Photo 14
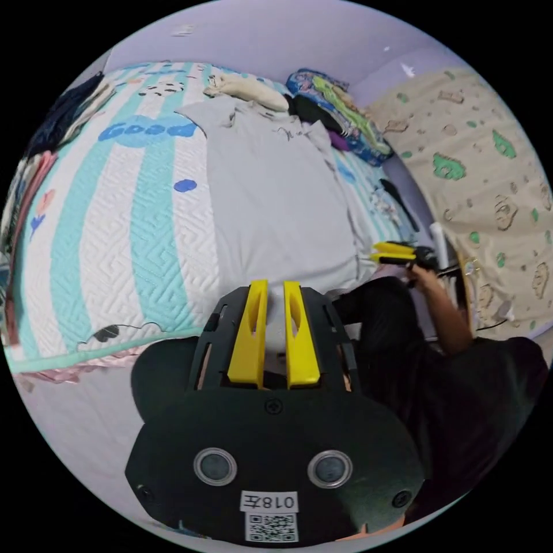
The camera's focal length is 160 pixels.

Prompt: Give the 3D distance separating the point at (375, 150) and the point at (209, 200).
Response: 153.8 centimeters

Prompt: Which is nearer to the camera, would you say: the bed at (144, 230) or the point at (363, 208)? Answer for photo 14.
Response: the bed at (144, 230)

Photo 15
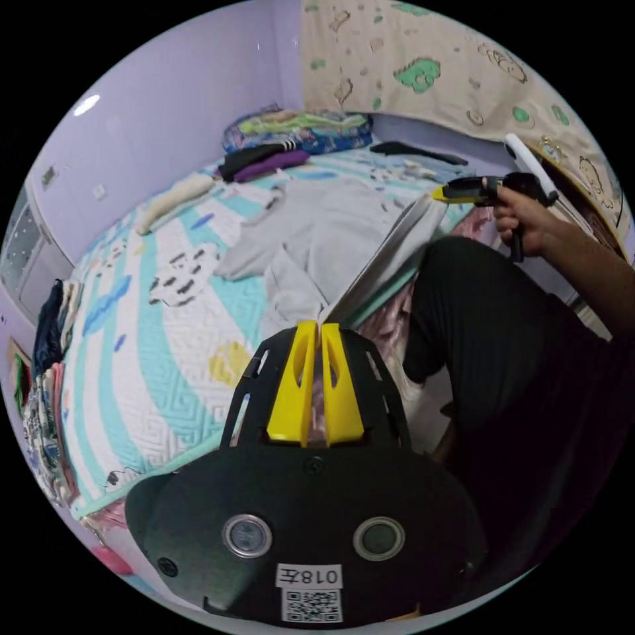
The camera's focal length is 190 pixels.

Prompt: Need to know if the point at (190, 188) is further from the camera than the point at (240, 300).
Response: yes

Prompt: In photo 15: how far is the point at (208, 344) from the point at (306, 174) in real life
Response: 82.6 centimeters

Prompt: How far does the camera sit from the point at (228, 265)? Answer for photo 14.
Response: 28.6 centimeters

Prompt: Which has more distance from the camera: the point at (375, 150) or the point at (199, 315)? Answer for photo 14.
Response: the point at (375, 150)

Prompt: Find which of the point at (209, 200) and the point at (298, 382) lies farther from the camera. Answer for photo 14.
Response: the point at (209, 200)

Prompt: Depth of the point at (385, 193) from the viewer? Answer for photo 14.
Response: 89.0 centimeters

